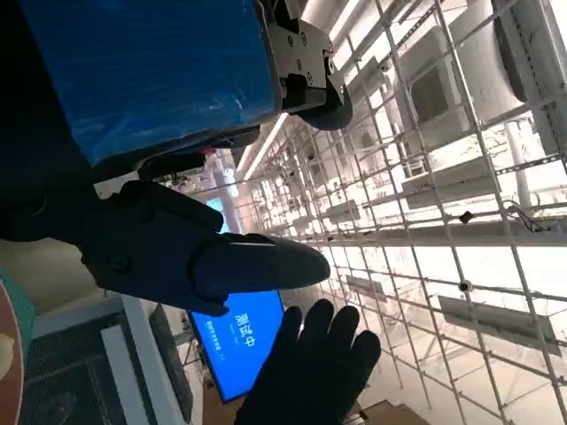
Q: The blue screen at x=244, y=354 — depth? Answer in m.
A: 1.090 meters from the camera.
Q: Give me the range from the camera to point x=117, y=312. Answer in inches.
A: Somewhere near 41.6 inches.
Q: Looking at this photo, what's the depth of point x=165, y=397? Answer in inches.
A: Its depth is about 38.8 inches.
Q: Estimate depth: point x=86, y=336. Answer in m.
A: Estimated at 1.042 meters.
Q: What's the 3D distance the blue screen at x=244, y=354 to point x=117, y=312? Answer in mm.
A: Straight line: 411 millimeters.
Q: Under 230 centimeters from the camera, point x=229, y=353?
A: yes
